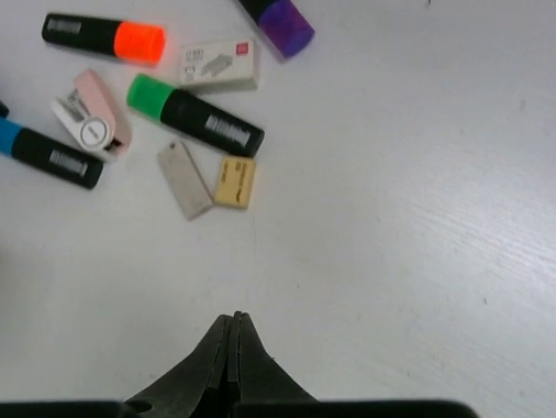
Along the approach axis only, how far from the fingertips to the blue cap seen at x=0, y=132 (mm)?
Around 217mm to go.

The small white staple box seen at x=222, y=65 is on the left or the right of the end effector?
Left, I think.

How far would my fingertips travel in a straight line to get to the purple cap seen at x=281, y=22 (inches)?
Something like 9.0in.

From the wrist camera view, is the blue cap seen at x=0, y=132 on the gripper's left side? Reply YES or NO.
YES.

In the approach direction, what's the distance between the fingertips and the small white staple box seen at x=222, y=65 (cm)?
21.4cm ahead.

